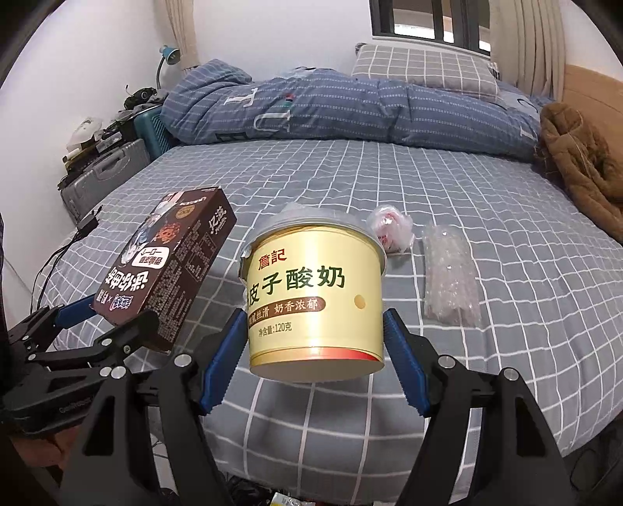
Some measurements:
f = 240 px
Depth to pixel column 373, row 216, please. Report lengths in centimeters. 29.4 cm
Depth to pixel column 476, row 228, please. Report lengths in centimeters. 33.7 cm
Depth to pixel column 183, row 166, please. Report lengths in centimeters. 71.1 cm
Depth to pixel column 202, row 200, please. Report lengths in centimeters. 19.2 cm
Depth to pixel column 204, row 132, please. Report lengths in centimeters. 85.0 cm
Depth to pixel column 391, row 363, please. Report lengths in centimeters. 19.2 cm
